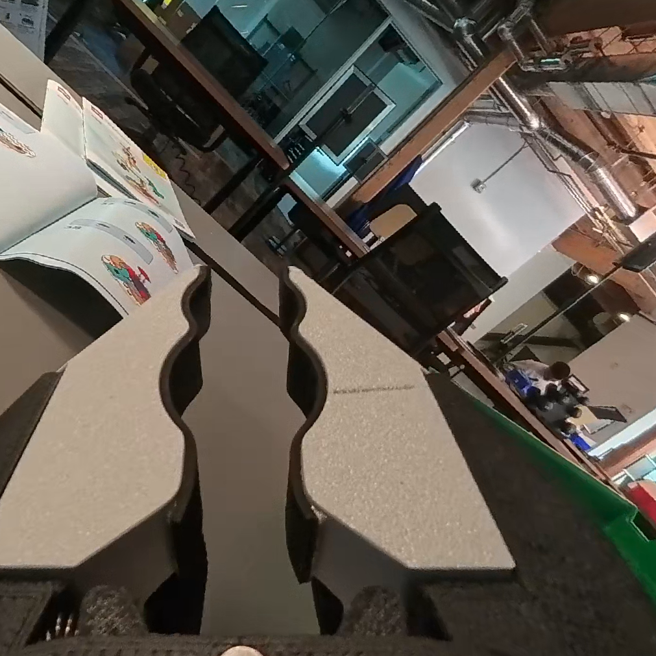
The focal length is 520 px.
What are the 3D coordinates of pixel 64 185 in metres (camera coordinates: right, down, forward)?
(-0.179, -0.096, 0.323)

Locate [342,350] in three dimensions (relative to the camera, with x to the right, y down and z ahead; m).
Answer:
(0.001, 0.004, 0.103)

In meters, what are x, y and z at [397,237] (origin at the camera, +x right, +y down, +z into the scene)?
(0.239, -0.358, 2.084)

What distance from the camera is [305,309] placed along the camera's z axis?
114 mm

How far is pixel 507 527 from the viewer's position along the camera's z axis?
0.241ft

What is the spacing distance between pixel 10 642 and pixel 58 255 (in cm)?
22.3

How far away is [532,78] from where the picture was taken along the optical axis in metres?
5.096

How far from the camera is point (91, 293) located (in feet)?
0.913

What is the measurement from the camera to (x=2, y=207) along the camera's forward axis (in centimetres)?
24.9

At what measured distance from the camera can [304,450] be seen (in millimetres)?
81

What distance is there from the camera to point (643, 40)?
4.480m

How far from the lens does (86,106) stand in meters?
0.509

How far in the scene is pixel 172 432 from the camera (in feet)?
0.263
